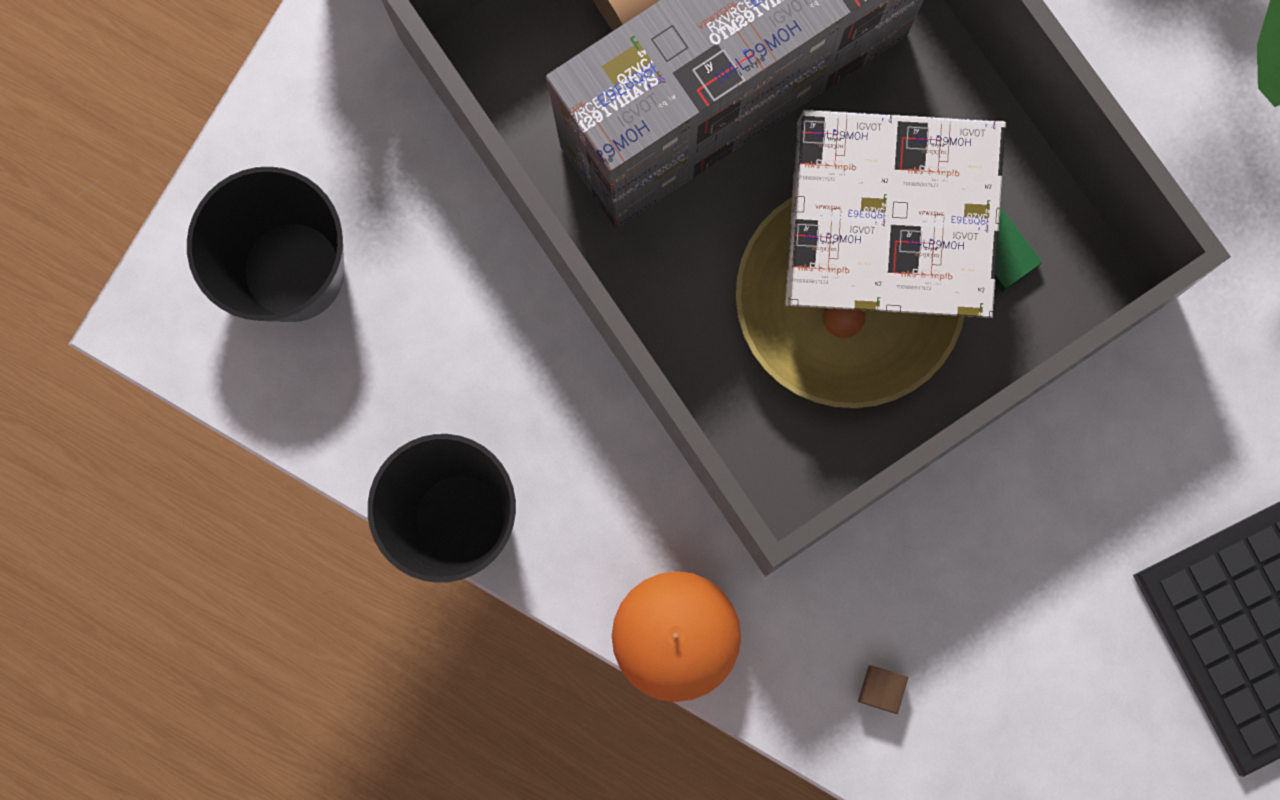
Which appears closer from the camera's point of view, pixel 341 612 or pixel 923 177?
pixel 923 177

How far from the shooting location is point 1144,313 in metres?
1.064

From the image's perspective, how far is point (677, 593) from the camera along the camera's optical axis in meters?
1.109

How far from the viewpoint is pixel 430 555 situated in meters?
1.163

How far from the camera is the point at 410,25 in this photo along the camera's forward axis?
3.599ft

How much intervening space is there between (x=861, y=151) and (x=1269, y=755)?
0.422 metres

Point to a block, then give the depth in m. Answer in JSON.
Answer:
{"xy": [883, 689], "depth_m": 1.138}

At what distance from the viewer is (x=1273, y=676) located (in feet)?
3.734

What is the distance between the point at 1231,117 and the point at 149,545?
1.072 m

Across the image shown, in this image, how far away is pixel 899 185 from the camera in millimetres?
1074

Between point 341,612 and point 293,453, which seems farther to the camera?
point 341,612

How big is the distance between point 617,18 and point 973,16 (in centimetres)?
21.4

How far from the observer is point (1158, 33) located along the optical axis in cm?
120.8

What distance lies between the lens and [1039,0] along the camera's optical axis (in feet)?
3.572

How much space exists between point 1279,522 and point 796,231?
338mm

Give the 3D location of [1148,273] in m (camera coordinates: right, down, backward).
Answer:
(0.303, -0.075, -1.175)

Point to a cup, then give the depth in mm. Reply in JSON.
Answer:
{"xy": [267, 246], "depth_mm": 1202}

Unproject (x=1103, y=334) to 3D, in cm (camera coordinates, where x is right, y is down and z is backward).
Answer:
(25.0, -3.5, -106.3)

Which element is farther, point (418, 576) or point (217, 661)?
point (217, 661)
